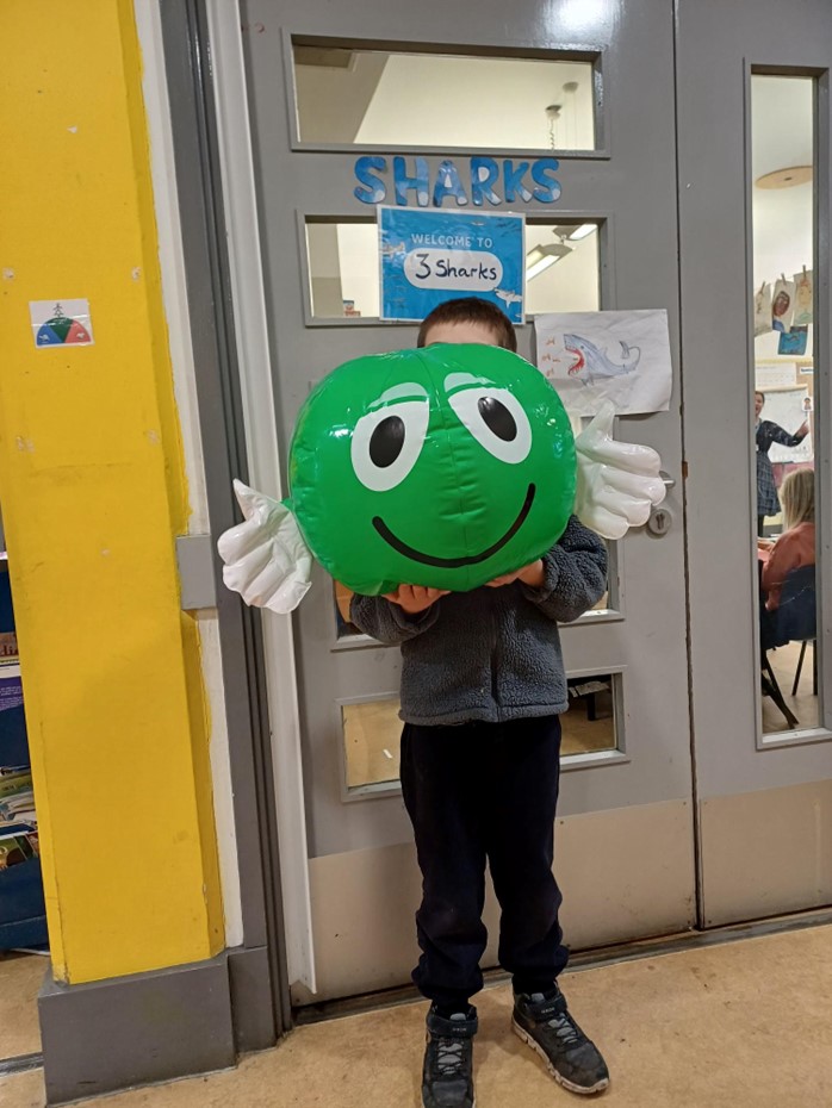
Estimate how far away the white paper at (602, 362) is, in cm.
147.9
